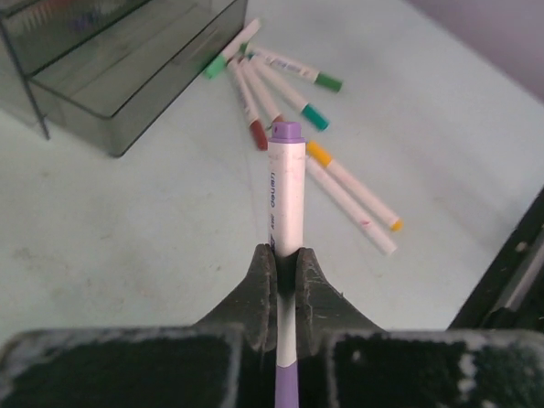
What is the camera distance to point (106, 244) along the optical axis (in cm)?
30.9

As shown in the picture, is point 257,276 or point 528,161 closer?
point 257,276

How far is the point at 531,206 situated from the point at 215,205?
1.160ft

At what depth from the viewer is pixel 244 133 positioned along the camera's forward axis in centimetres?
39.5

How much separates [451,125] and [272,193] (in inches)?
15.91

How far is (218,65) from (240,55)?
0.114 feet

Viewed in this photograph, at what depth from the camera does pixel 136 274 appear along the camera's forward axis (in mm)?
301

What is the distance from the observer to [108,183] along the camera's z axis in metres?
0.34

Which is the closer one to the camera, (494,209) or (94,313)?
(94,313)

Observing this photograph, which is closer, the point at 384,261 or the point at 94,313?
the point at 94,313

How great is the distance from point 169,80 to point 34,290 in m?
0.21

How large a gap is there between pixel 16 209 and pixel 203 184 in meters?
0.14

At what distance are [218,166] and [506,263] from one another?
300 millimetres

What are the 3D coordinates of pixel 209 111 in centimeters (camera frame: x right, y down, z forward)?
(-6.2, -9.3, 40.1)

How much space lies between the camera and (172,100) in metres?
0.39

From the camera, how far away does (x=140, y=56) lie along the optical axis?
413 mm

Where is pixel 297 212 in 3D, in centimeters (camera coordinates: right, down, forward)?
(0.9, 0.3, 13.5)

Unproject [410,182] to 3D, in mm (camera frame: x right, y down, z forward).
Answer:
(146, -22, 404)

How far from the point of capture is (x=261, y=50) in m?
0.45

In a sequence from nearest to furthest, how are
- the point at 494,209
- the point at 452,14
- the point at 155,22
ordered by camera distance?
the point at 494,209 → the point at 155,22 → the point at 452,14

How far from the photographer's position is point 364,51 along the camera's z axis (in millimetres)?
505

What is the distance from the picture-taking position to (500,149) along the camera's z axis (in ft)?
1.51

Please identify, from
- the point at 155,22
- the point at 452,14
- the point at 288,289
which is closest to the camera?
the point at 288,289
